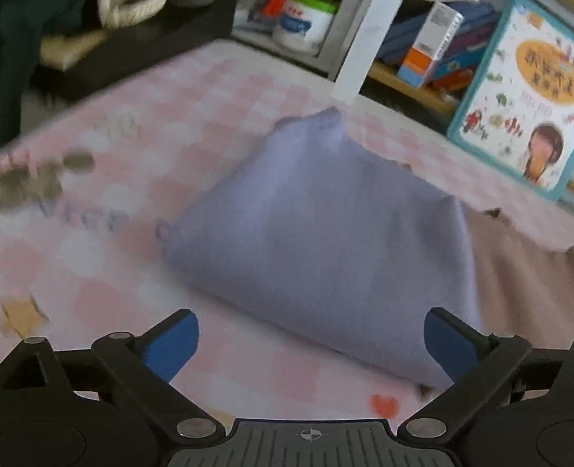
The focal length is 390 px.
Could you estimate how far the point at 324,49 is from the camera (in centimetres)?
60.8

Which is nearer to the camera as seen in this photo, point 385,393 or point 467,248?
point 385,393

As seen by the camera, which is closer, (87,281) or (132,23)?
(87,281)

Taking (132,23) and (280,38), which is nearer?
(132,23)

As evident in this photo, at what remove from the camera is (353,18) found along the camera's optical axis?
565 mm

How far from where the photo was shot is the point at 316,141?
289mm

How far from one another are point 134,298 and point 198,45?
16.36 inches

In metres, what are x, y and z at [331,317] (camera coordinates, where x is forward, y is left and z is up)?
(0.193, -0.022, -0.042)

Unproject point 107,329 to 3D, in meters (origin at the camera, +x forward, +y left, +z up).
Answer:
(0.171, 0.086, -0.046)

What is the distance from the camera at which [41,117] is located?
345 mm

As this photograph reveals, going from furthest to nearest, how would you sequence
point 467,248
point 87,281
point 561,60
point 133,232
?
point 561,60
point 467,248
point 133,232
point 87,281

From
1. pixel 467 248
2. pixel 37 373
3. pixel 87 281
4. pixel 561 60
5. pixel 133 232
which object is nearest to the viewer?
pixel 37 373

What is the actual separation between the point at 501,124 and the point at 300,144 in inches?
17.42

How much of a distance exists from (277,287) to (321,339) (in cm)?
3.7

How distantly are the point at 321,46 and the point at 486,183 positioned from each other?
0.350m

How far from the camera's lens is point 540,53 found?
1.613 feet

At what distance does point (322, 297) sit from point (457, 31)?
1.896ft

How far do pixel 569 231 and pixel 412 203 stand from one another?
408 millimetres

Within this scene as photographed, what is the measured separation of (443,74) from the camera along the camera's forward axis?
1.957 ft

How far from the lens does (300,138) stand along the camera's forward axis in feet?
0.910

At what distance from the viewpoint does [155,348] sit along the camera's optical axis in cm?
10.0

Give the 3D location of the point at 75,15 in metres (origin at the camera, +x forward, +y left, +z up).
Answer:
(0.351, 0.248, 0.244)

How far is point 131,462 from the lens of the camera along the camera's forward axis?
2.00 inches
